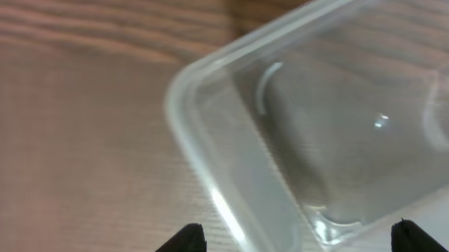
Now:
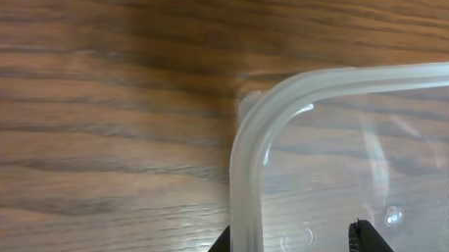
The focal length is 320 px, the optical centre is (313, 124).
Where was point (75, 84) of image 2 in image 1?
[392, 5]
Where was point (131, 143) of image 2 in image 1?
[411, 45]
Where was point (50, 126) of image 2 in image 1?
[375, 28]
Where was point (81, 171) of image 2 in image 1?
[383, 57]
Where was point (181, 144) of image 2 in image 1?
[436, 51]
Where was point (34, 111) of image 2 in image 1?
[370, 18]
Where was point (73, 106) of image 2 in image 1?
[388, 18]
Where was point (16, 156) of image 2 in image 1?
[356, 42]
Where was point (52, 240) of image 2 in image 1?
[360, 96]
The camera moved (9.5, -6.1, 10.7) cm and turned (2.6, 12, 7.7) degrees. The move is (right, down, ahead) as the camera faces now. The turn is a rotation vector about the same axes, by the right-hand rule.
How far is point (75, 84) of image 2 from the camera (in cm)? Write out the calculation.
In image 1: (392, 5)
Lens distortion: small
Without the rotation = (392, 5) rotated by (-2.6, -12, -7.7) degrees = (308, 19)
Parallax in x = 308 − 75 = 233 px
Pixels from centre = 308 − 313 = -5 px
Depth = (focal length × move right − pixels from centre × move ahead) / parallax = (320 × 9.5 − (-5) × 10.7) / 233 = (3040 − (-53.5)) / 233 = 3093.5 / 233 = 13.3 cm
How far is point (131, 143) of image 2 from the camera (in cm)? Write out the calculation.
In image 1: (411, 45)
Lens distortion: small
Without the rotation = (411, 45) rotated by (-2.6, -12, -7.7) degrees = (331, 55)
Parallax in x = 331 − 131 = 200 px
Pixels from centre = 331 − 313 = 18 px
Depth = (focal length × move right − pixels from centre × move ahead) / parallax = (320 × 9.5 − 18 × 10.7) / 200 = (3040 − 192.6) / 200 = 2847.4 / 200 = 14.2 cm
